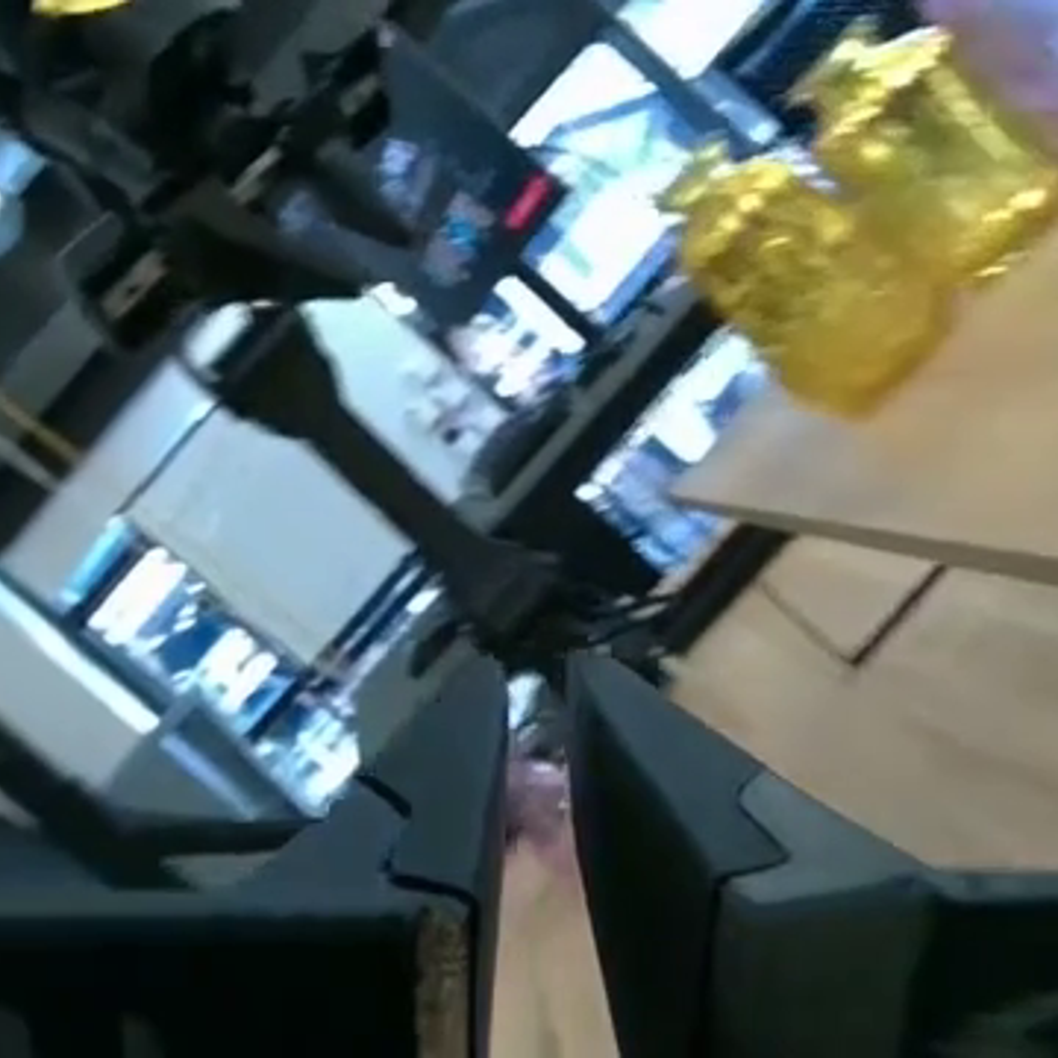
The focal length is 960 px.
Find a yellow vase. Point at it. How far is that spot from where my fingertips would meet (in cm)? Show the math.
Where the fingertips would meet: pixel (536, 693), depth ≈ 10.9 cm
Yellow vase: pixel (812, 289), depth ≈ 34.6 cm
Forward = object depth - fingertip depth = 34.6 - 10.9 = 23.7 cm
Right of the fingertips ≈ 12.4 cm
Down from the fingertips ≈ -10.7 cm
Distance = sqrt(forward^2 + right^2 + down^2) = sqrt(23.7^2 + 12.4^2 + (-10.7)^2) = 28.8 cm
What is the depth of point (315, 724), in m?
3.73
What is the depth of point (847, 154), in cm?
34.1
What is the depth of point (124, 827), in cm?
76.6
